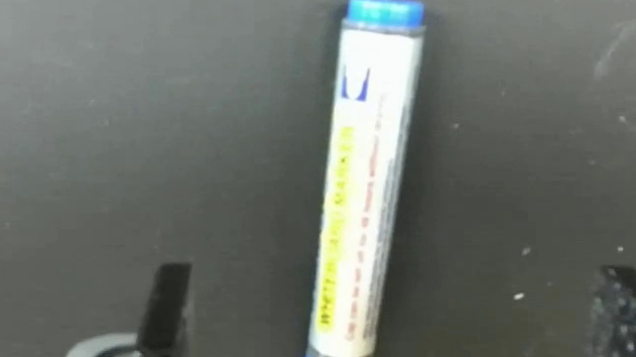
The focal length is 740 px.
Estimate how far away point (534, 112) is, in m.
0.184
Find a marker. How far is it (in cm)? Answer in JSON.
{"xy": [381, 36], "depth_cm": 16.2}
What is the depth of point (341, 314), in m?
0.187
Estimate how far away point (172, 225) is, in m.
0.201
